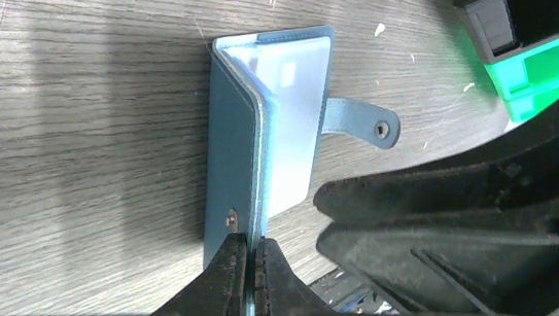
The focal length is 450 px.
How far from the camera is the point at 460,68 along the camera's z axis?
0.43 m

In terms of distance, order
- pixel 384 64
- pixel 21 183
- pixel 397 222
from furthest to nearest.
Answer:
pixel 384 64 > pixel 397 222 > pixel 21 183

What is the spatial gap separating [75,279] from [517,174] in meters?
0.19

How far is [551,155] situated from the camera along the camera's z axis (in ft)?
0.62

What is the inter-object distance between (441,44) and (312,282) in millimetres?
216

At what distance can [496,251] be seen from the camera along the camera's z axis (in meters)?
0.16

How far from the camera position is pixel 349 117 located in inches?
9.50

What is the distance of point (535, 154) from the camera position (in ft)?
0.62

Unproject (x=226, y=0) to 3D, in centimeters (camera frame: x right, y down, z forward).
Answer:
(-2.1, -6.1, 17.7)

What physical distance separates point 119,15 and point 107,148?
0.149ft

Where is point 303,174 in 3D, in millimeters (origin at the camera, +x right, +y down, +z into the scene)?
(13, 10, 261)

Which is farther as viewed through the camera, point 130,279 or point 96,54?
point 130,279

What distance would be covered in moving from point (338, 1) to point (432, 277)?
0.14 m

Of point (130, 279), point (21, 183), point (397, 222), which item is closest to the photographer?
point (21, 183)

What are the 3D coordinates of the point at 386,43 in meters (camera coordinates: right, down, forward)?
(0.068, -0.073, 0.295)

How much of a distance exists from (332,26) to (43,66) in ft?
0.50

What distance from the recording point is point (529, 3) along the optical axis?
36.7 centimetres

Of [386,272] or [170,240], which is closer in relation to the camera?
[386,272]

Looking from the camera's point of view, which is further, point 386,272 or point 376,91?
point 376,91

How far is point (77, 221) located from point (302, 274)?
7.98 inches

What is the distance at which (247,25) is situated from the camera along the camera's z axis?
19.0 cm

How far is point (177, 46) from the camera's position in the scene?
0.17 meters

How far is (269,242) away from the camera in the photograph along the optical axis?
0.427ft
